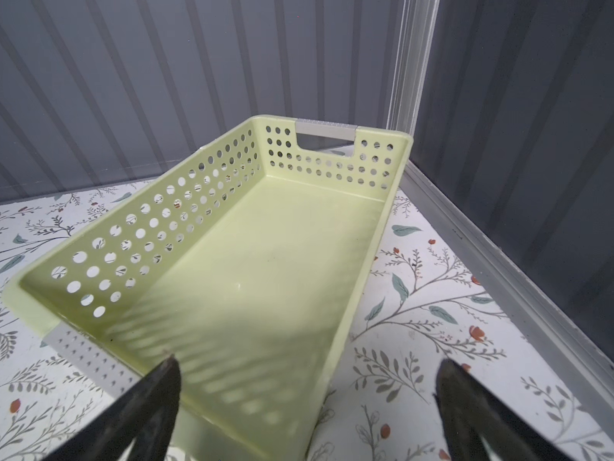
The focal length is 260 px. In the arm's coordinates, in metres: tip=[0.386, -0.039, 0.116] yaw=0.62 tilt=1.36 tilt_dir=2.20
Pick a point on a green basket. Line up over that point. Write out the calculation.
Green basket: at (218, 272)
Going straight down, the gripper lands at: (309, 398)
Gap right in the image ≈ -0.093 m
Gap up in the image ≈ 0.135 m
Image right, in the arm's axes = (cos(yaw), sin(yaw)) = (cos(0.62), sin(0.62)) = (0.814, 0.581)
Image up, in the arm's axes = (-sin(yaw), cos(yaw)) = (-0.581, 0.814)
Move = gap right · image right + gap up · image up = -0.093 · (0.814, 0.581) + 0.135 · (-0.581, 0.814) = (-0.154, 0.056) m
Target = tip + move = (0.386, -0.039) + (-0.154, 0.056) = (0.232, 0.017) m
Length of the move = √((-0.154)² + 0.056²) = 0.164 m
Lined up before the move (within 0.02 m)? 0.164 ≥ 0.02, so no
